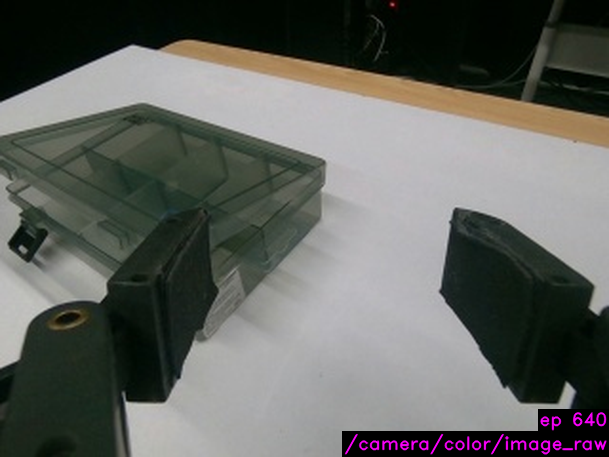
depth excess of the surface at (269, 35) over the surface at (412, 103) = 113.7 centimetres.
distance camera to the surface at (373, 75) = 52.9 centimetres.
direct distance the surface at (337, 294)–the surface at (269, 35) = 157.3 centimetres.
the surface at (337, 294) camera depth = 25.4 centimetres.
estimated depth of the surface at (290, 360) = 22.3 centimetres.
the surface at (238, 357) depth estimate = 22.7 centimetres.
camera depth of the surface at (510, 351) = 7.9 centimetres.
